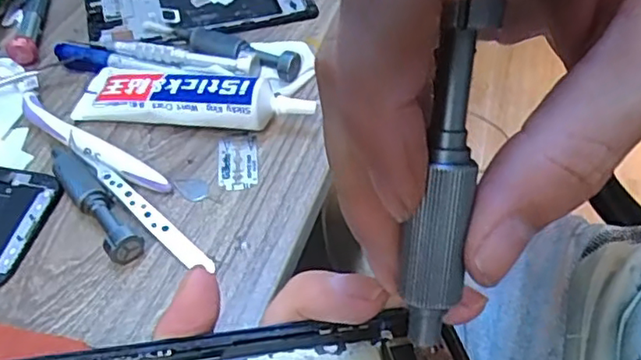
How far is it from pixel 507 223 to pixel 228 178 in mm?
216

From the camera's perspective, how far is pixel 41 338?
0.230 m

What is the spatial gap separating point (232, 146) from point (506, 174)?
22.8 cm

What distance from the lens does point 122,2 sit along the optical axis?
1.424 ft

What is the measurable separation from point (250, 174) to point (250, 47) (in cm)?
9.6

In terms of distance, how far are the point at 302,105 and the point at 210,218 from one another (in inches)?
3.22

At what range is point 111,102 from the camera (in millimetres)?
355

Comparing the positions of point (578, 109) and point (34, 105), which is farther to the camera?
point (34, 105)

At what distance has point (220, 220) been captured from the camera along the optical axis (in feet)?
1.028

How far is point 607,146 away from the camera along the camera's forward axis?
0.135 m

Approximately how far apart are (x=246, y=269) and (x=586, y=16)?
19.9 cm

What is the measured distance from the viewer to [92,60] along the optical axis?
390mm

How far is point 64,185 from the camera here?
1.045 feet

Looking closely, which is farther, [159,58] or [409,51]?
[159,58]

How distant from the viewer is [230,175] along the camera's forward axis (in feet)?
1.095

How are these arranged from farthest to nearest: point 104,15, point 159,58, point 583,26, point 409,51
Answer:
point 104,15
point 159,58
point 583,26
point 409,51

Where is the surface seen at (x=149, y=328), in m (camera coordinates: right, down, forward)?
(-0.077, 0.067, 0.275)

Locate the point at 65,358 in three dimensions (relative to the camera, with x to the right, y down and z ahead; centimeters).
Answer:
(-7.3, 5.1, 17.5)

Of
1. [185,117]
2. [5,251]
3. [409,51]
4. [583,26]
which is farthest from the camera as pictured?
[185,117]

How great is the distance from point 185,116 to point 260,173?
0.184ft

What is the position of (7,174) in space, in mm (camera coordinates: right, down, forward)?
(-168, -3, 327)

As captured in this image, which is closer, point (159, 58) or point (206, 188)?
point (206, 188)

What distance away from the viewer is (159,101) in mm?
347
